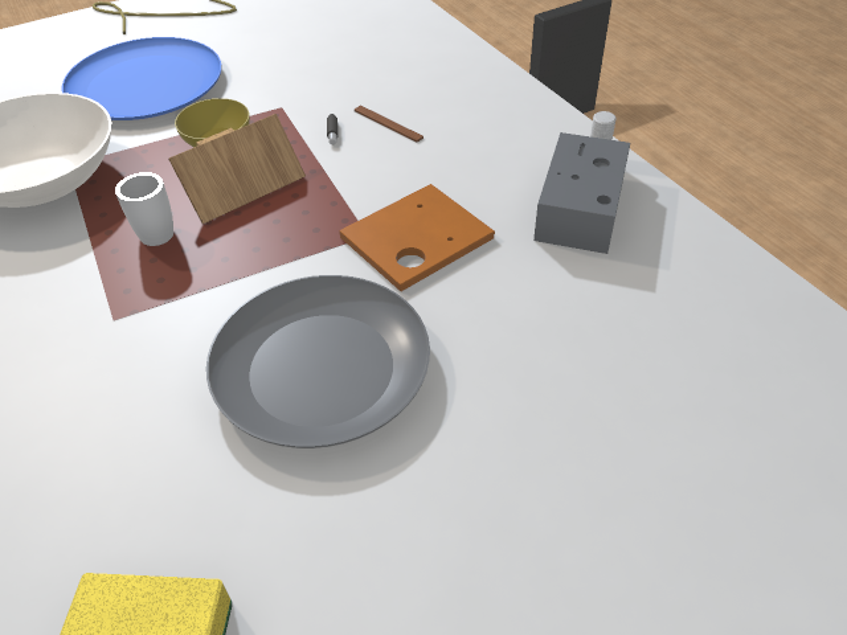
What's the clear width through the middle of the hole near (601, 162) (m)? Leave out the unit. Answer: 0.018
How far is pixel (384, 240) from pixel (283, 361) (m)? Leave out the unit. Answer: 0.175
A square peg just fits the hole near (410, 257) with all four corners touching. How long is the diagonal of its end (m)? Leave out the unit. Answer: 0.030
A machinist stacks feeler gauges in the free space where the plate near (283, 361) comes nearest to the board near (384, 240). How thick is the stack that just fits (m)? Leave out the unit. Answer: 0.023
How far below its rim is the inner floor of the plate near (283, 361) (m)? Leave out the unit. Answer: 0.021
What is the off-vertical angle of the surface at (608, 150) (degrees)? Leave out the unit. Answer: 90
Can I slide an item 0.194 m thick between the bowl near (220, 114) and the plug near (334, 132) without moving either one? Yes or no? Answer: no
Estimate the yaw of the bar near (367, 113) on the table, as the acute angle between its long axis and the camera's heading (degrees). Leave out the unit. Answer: 47
